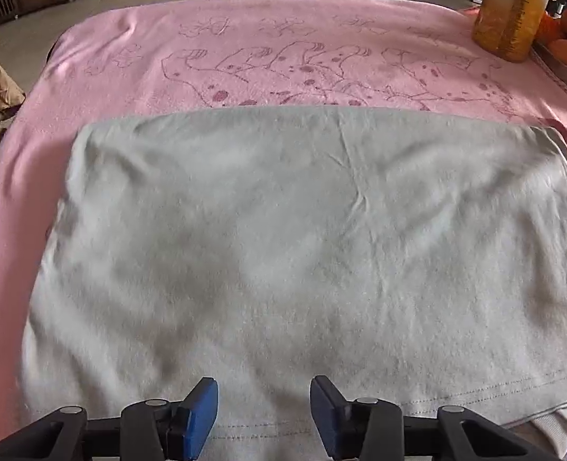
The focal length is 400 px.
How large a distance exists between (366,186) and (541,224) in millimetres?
140

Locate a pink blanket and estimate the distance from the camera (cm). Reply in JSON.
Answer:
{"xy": [262, 57], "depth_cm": 37.9}

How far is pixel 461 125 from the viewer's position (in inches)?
12.60

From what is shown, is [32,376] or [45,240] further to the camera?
[45,240]

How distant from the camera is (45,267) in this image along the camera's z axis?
0.20 meters

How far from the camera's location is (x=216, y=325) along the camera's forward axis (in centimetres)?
19.0

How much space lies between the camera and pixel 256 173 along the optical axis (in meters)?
0.26

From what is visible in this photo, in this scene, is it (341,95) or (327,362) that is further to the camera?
(341,95)

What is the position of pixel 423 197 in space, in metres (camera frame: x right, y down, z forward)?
(0.096, -0.025, 0.260)

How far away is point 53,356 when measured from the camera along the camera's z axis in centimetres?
17.1

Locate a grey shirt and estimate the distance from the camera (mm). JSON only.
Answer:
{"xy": [315, 248], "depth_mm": 224}

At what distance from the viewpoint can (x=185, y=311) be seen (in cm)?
19.4

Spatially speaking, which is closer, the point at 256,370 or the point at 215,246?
the point at 256,370

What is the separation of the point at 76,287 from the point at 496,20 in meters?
0.57

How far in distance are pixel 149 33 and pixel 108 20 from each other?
0.308ft

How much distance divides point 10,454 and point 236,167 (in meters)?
0.22

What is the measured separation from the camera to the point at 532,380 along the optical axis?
7.19 inches

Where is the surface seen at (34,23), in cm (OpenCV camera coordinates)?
(-124.6, -113.9, 152.6)

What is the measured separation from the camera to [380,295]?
209mm
